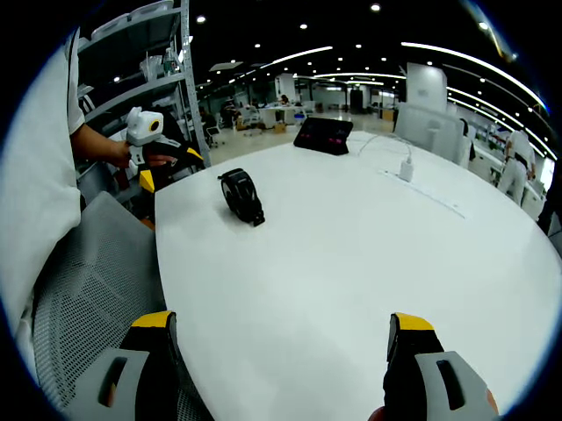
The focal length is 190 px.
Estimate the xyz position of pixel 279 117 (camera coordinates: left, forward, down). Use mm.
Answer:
(79, 4143, -2652)

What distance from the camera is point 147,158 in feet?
1.005

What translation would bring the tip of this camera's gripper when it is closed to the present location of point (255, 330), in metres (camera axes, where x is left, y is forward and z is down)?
(0.033, 0.049, 0.054)

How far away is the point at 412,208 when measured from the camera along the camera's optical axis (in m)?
0.304

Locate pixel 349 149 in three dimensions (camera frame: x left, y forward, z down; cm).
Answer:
(-24.2, 60.6, -26.4)

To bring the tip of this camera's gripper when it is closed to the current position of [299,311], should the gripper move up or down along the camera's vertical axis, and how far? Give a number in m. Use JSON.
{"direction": "down", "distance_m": 0.037}

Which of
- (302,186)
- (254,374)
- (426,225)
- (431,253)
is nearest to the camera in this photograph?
(254,374)

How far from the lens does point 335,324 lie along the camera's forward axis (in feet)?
0.561

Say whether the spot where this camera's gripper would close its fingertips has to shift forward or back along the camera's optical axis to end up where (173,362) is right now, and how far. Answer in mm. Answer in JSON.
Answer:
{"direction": "back", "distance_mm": 71}

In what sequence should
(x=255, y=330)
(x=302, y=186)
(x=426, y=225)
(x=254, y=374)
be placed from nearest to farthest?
(x=254, y=374)
(x=255, y=330)
(x=426, y=225)
(x=302, y=186)

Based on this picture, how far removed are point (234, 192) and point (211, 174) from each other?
339 mm

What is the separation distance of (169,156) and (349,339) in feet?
1.490

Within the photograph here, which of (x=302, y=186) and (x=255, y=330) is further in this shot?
(x=302, y=186)

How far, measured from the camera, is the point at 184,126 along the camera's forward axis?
3.479 ft

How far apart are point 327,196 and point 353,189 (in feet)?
0.216

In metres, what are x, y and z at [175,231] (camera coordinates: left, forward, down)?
(0.231, 0.353, 0.018)

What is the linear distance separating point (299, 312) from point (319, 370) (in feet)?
0.229

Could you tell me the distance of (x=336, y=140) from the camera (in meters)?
0.593

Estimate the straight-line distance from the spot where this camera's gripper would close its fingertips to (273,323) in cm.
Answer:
7.3

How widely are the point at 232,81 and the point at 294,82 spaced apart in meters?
1.991

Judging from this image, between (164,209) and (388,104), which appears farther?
(388,104)

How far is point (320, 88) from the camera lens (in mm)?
4689

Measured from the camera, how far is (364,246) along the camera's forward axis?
0.822 ft

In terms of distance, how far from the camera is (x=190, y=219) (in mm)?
379

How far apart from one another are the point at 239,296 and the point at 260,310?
3.4 centimetres

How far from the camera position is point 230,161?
659mm

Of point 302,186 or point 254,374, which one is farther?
point 302,186
